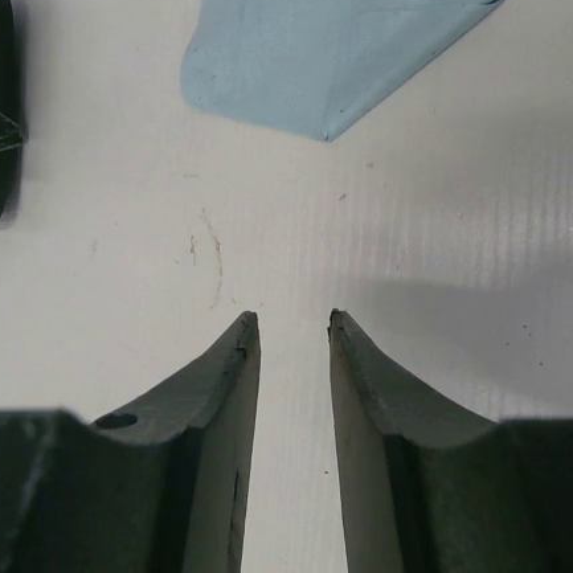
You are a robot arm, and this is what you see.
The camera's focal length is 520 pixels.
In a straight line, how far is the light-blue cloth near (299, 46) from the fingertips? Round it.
5 inches

